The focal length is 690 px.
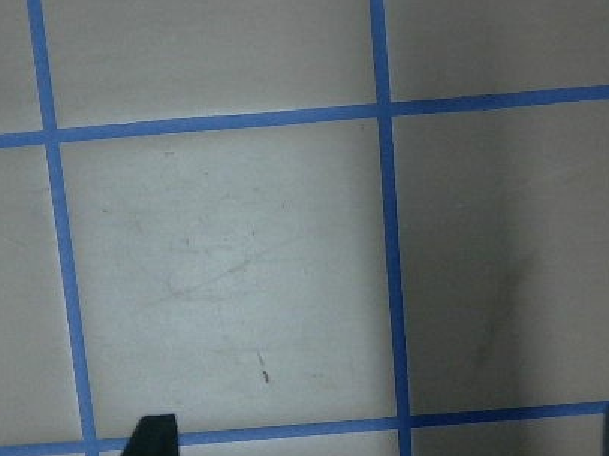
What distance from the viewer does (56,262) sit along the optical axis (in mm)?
521

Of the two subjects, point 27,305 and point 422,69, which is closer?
point 422,69

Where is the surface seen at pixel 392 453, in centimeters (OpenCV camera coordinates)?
(6.8, 17.4, 54.6)

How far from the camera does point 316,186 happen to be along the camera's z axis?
50.3cm

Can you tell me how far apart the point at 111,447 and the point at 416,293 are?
262 millimetres

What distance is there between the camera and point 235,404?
0.541 meters

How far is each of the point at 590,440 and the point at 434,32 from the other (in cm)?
33.4

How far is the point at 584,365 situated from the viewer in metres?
0.526

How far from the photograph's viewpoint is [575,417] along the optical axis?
53.6cm

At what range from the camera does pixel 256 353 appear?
532mm

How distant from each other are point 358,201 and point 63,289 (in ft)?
0.746

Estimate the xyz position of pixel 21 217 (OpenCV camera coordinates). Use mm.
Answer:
(-205, -8, 514)

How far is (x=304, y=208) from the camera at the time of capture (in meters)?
0.506

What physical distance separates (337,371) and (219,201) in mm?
157

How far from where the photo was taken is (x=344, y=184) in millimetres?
502

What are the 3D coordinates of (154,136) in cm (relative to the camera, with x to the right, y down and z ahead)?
(-10.7, -6.6, 49.8)

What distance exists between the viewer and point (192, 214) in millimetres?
510

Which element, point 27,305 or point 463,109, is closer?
point 463,109

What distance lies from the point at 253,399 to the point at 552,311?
23.5 centimetres

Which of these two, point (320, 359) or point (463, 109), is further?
point (320, 359)

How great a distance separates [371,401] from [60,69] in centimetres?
33.4
